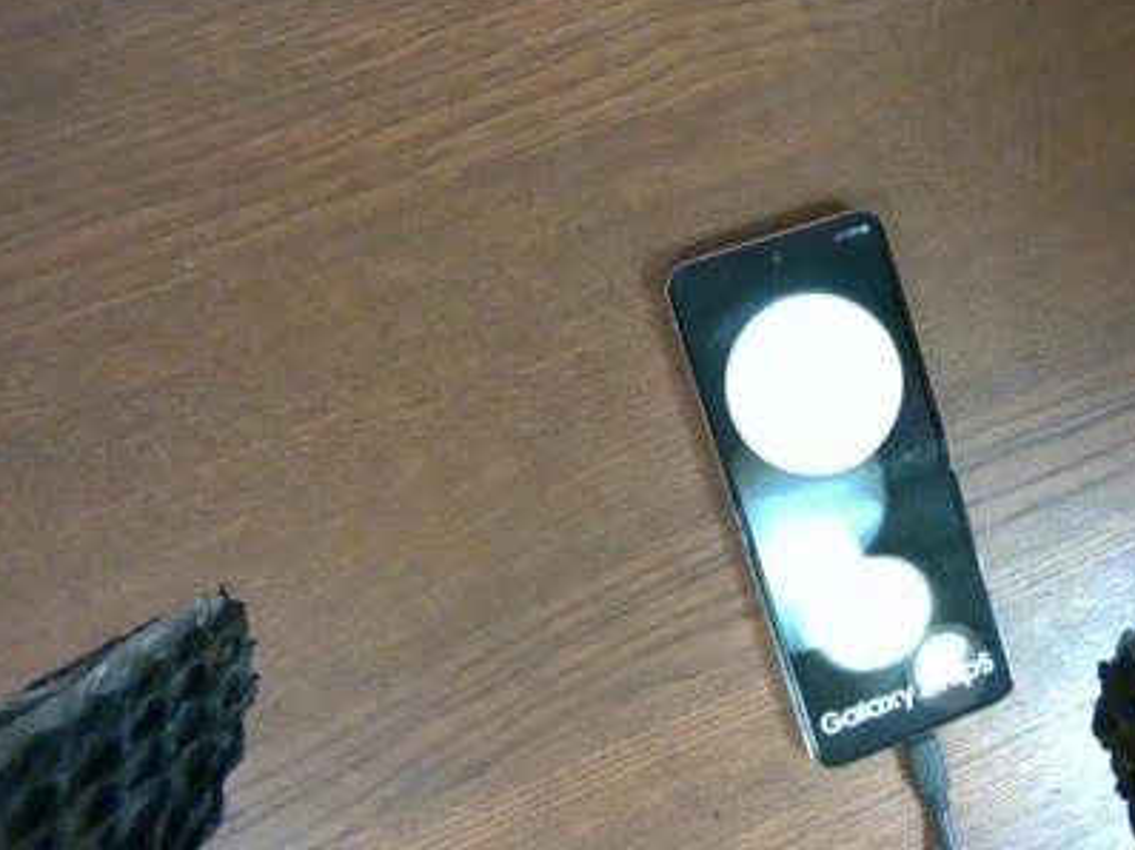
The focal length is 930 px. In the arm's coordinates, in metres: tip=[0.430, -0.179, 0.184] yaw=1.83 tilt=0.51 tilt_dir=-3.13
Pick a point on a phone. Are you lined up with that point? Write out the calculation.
Phone: pixel (839, 486)
Where the gripper would land: (607, 471)
Offset right in the picture ≈ 0.071 m
Offset up in the picture ≈ -0.004 m
Picture right, in the arm's axes = (cos(yaw), sin(yaw)) = (cos(1.83), sin(1.83)) = (-0.256, 0.967)
Picture up, in the arm's axes = (-sin(yaw), cos(yaw)) = (-0.967, -0.256)
Move = offset right · picture right + offset up · picture up = 0.071 · (-0.256, 0.967) + (-0.004) · (-0.967, -0.256) = (-0.014, 0.070) m
Goal = tip + move = (0.430, -0.179) + (-0.014, 0.070) = (0.416, -0.109) m
Distance to move = √((-0.014)² + 0.070²) = 0.071 m
Lined up (within 0.02 m)? 0.071 ≥ 0.02, so no
